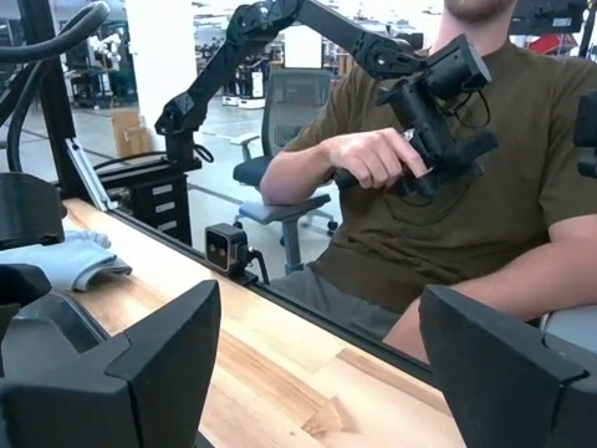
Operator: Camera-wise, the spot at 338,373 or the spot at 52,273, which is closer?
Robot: The spot at 338,373.
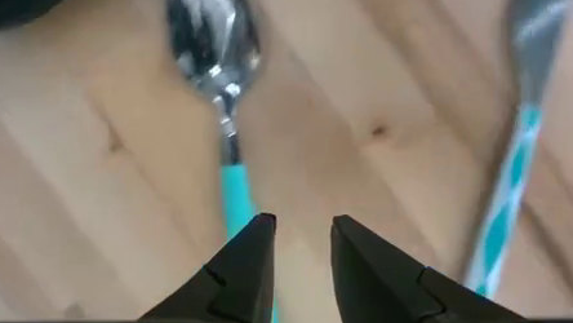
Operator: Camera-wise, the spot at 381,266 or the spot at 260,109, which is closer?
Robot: The spot at 381,266.
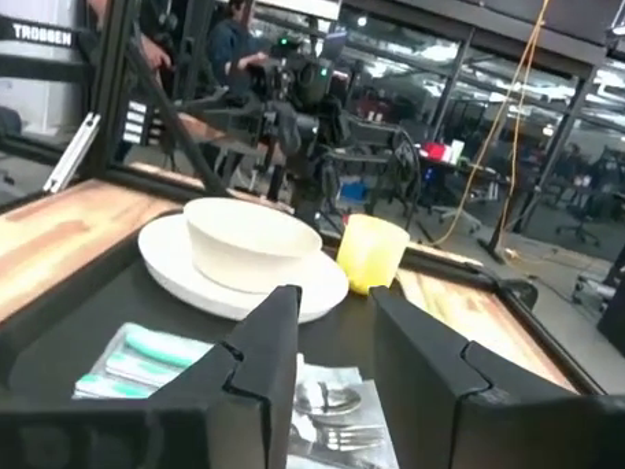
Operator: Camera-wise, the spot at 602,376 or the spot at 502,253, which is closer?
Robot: The spot at 602,376.
